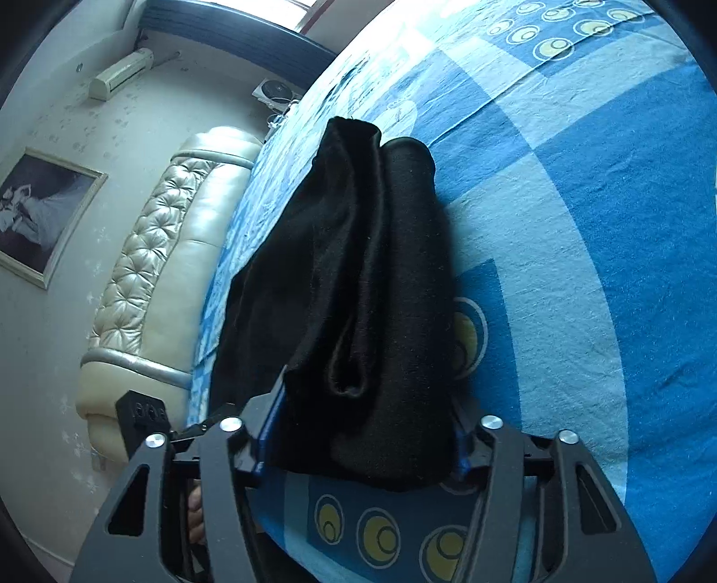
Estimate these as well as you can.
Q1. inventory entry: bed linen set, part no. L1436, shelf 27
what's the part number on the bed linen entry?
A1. the part number is L1436.

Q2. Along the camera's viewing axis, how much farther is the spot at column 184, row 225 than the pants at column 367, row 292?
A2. Around 1025 mm.

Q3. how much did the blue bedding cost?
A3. i can't tell the price of the bedding from a photo.

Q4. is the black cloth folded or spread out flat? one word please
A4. folded

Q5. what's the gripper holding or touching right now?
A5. it has a folded piece of black fabric between its jaws.

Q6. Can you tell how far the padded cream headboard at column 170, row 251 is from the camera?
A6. Around 1049 mm.

